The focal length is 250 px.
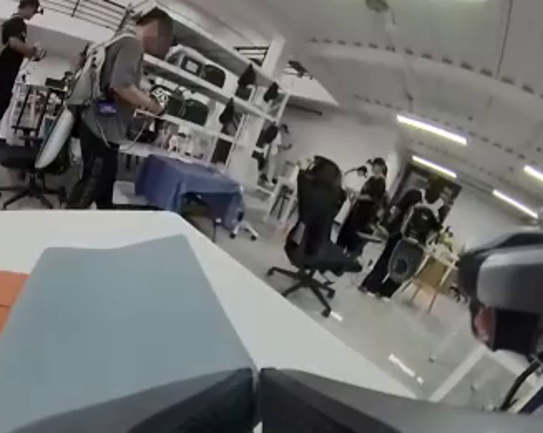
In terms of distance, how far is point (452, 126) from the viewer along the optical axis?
162.45 inches

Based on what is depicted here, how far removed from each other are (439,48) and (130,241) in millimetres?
3559

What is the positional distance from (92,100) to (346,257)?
2.014 metres

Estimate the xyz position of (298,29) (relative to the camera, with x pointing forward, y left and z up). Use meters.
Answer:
(3.331, -0.431, 2.777)

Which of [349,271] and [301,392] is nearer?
[301,392]

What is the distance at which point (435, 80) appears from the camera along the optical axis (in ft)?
9.951

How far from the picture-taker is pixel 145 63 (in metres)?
1.879

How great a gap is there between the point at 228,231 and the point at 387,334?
2.020 m

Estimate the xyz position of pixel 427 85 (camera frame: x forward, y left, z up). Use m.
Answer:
(3.264, -2.291, 1.961)

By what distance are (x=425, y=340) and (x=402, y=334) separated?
0.359 meters

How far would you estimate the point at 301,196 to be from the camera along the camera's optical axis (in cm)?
185.9

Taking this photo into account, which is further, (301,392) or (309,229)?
(309,229)

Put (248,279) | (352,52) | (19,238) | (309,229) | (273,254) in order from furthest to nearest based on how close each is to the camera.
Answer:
1. (352,52)
2. (273,254)
3. (309,229)
4. (248,279)
5. (19,238)

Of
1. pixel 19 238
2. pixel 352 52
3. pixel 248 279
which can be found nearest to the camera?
pixel 19 238

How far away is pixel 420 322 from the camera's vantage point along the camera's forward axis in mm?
2644

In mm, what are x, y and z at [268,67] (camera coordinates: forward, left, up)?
(3428, 18, 2172)

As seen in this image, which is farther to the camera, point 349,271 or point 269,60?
point 269,60

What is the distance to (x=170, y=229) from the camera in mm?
556

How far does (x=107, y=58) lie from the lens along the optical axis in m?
1.162

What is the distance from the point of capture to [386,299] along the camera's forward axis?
113.98 inches

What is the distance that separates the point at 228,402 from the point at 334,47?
4335 mm

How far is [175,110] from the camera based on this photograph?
7.452 feet

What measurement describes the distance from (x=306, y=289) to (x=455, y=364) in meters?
1.777
